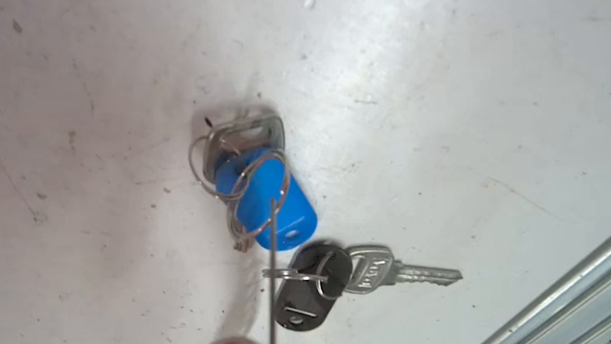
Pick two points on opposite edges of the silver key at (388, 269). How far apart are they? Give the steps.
Physical size: about 4.3 cm
Opposite edges: (353, 269), (454, 269)
Size in pixels = 454 - 353 = 101 px
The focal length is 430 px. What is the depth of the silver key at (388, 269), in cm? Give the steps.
Depth = focal length * physical size / size in pixels = 430 * 4.3 / 101 = 18.3 cm
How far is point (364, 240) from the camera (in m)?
0.161
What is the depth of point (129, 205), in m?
0.142
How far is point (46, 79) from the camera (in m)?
0.113
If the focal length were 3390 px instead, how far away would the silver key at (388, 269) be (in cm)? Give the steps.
Depth = focal length * physical size / size in pixels = 3390 * 4.3 / 101 = 144.3 cm
